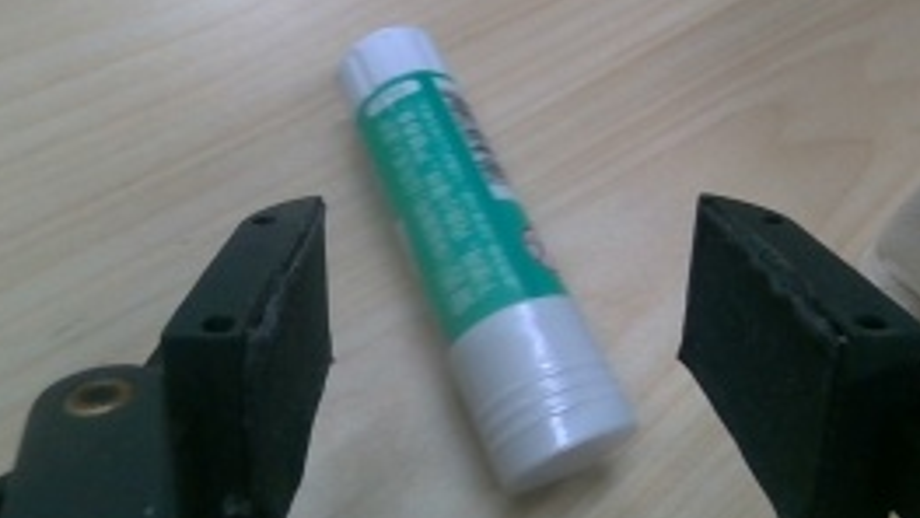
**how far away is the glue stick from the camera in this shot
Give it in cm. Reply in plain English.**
The distance from the camera to the glue stick is 13.2 centimeters.

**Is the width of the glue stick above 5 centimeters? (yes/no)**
no

